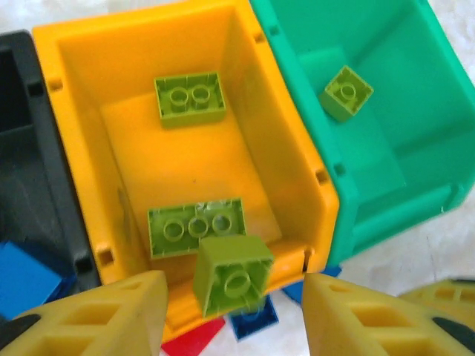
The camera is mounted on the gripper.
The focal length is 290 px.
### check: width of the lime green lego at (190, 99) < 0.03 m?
No

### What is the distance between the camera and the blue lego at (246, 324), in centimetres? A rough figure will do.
~20 cm

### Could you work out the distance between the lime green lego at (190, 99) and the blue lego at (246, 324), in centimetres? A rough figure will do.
~17 cm

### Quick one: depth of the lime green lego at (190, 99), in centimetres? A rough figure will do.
~22 cm

